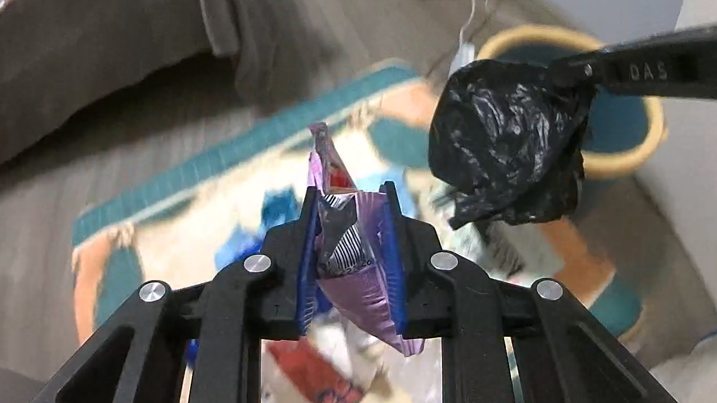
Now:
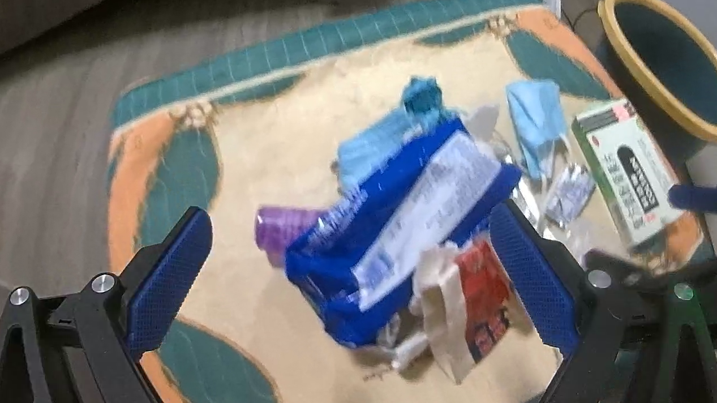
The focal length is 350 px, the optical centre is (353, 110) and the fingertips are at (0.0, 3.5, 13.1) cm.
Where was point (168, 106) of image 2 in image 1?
[106, 229]
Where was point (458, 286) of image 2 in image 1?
[273, 363]
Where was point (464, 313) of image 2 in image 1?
[286, 382]
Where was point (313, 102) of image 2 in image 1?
[204, 218]
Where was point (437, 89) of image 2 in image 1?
[286, 198]
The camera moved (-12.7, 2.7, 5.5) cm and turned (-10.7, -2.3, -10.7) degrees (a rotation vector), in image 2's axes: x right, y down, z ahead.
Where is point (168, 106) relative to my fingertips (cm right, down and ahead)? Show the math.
Match in image 1: (106, 229)
Lens distortion: too large to triangulate
Depth ≈ 30.5 cm
Right of the camera ≈ -17.8 cm
Down from the camera ≈ -0.5 cm
Offset = (right, down, depth) - fingertips = (-17.8, -0.5, 30.5) - (0.0, 3.5, 13.1) = (-17.8, -4.0, 17.4) cm
Would the fingertips close on that exact spot? no
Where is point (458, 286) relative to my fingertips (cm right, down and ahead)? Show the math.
Match in image 1: (273, 363)
Lens distortion: too large to triangulate
Depth ≈ 15.4 cm
Right of the camera ≈ 5.3 cm
Down from the camera ≈ 8.8 cm
Offset = (right, down, depth) - fingertips = (5.3, 8.8, 15.4) - (0.0, 3.5, 13.1) = (5.3, 5.3, 2.3) cm
Would the fingertips close on that exact spot? no
